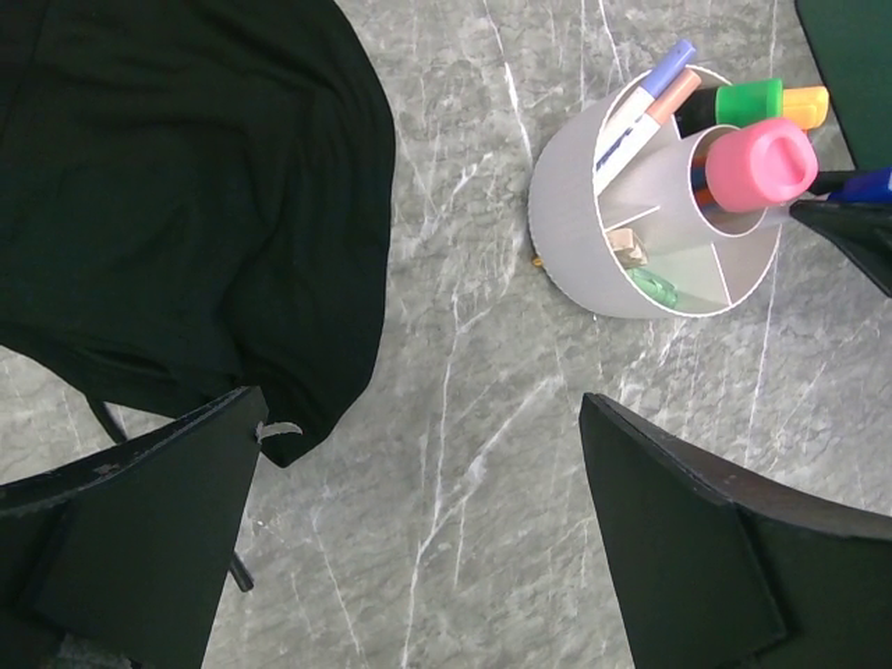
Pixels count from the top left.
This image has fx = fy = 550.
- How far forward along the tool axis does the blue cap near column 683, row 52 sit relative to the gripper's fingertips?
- 22.7 cm.
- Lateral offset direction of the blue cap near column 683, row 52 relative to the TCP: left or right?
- Right.
